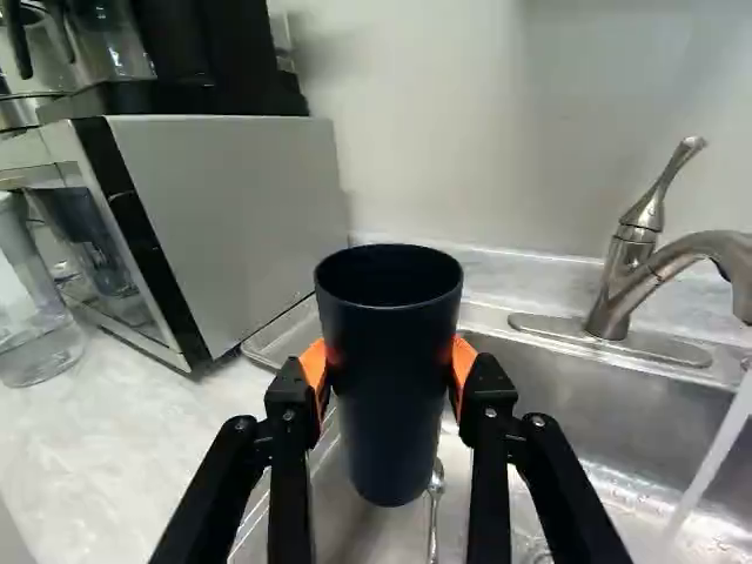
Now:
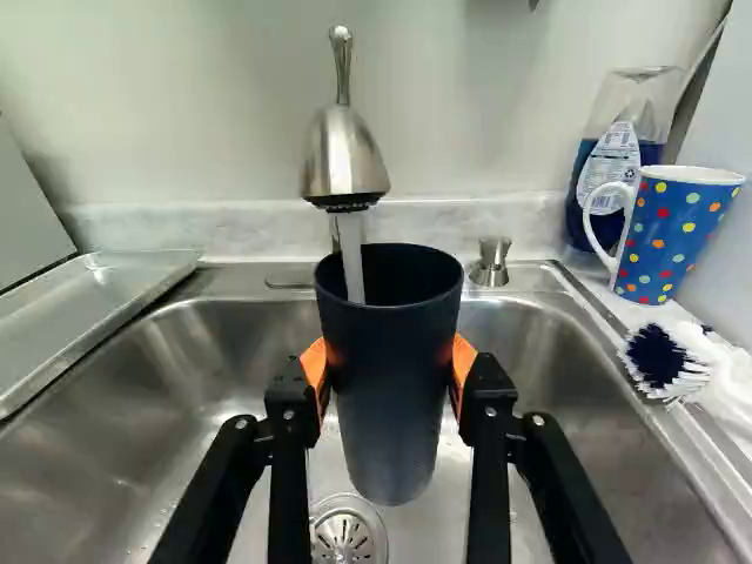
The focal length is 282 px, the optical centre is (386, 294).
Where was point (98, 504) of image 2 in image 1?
hidden
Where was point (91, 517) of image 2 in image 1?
hidden
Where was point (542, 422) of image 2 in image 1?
on the gripper
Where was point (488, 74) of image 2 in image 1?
out of view
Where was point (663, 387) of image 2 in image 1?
out of view
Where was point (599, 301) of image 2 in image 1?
out of view
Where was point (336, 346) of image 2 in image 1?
on the gripper
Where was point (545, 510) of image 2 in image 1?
on the gripper
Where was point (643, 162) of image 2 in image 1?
out of view
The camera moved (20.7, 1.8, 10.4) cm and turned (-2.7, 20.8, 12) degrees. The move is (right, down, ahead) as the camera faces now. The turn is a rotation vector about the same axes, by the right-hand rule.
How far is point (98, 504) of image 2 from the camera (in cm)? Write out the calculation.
Match in image 1: hidden, so can't triangulate
Depth ≈ 28.5 cm
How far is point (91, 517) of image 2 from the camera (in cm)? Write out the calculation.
Match in image 1: hidden, so can't triangulate
Depth ≈ 27.6 cm
